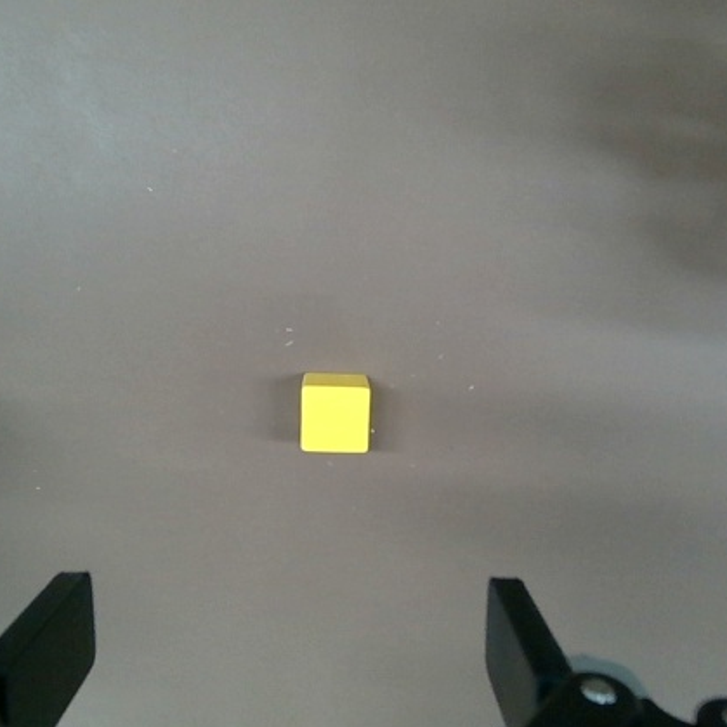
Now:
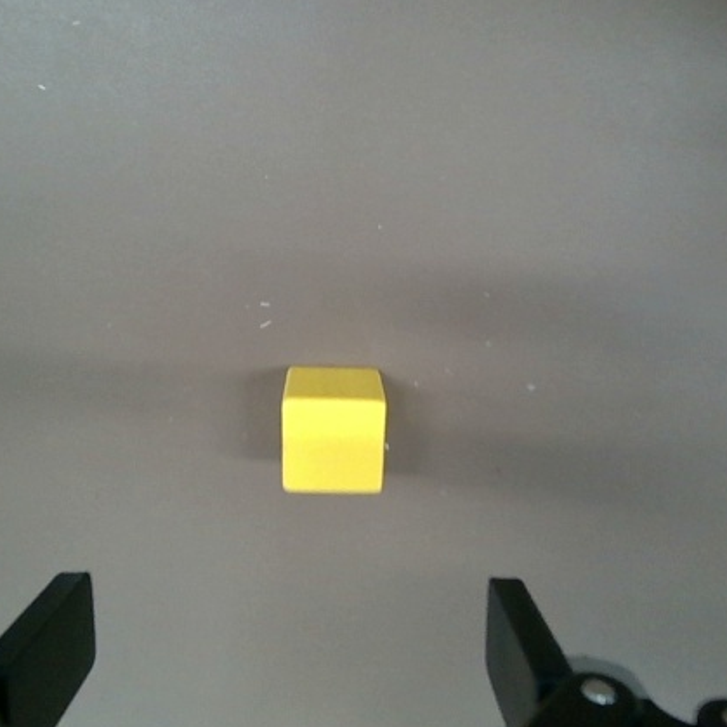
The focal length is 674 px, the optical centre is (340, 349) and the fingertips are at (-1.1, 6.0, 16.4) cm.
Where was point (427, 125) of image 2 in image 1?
[395, 212]
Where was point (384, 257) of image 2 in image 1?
[369, 298]
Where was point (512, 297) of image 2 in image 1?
[456, 325]
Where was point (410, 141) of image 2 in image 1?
[384, 222]
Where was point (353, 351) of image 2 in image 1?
[349, 362]
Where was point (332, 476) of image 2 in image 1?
[334, 440]
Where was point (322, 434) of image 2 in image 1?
[328, 409]
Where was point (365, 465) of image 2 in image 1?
[357, 431]
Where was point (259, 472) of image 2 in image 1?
[284, 450]
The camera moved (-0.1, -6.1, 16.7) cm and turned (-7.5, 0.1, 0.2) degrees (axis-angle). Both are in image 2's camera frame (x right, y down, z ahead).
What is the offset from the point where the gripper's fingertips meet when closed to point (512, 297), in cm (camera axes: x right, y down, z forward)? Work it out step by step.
Match in image 1: (456, 325)
Lens distortion: small
Corrected for the turn = (456, 325) rotated by (7.5, -0.1, -0.2) degrees = (456, 235)
Parallax in y = 235 - 297 = -62 px
Pixels from centre = 235 - 349 = -114 px
Depth = (focal length * move down - pixels from centre * move ahead) / parallax = (674 * (-6.1) - (-114) * 16.7) / (-62) = (-4111.4 - (-1903.8)) / (-62) = -2207.6 / (-62) = 35.6 cm
Right of the camera = (x - centre x) * depth / focal length = (512 - 340) * 35.6 / 674 = 9.1 cm
Down from the camera = (y - centre y) * depth / focal length = (297 - 349) * 35.6 / 674 = -2.7 cm
From the fingertips = (right, down, depth) - fingertips = (9.1, -2.7, 35.6) - (-1.1, 6.0, 16.4) = (10.2, -8.7, 19.2) cm
Between the fingers? no
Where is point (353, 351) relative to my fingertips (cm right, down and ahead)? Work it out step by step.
Match in image 1: (349, 362)
Lens distortion: small
Corrected for the turn = (349, 362) rotated by (7.5, -0.1, -0.2) degrees = (348, 273)
Parallax in y = 273 - 351 = -78 px
Pixels from centre = 273 - 349 = -76 px
Depth = (focal length * move down - pixels from centre * move ahead) / parallax = (674 * (-6.1) - (-76) * 16.7) / (-78) = (-4111.4 - (-1269.2)) / (-78) = -2842.2 / (-78) = 36.4 cm
Right of the camera = (x - centre x) * depth / focal length = (353 - 340) * 36.4 / 674 = 0.7 cm
Down from the camera = (y - centre y) * depth / focal length = (351 - 349) * 36.4 / 674 = 0.1 cm
From the fingertips = (right, down, depth) - fingertips = (0.7, 0.1, 36.4) - (-1.1, 6.0, 16.4) = (1.8, -5.9, 20.0) cm
Between the fingers? no
